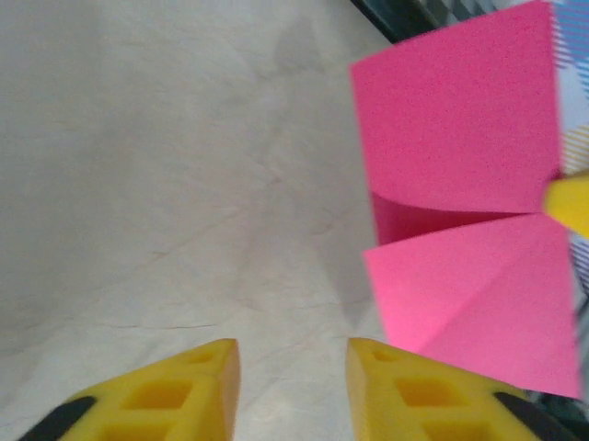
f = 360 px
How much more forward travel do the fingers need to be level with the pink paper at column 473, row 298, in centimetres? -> 8.0 centimetres
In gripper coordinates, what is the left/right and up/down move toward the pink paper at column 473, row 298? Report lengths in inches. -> 3.7 inches right, then 1.7 inches down
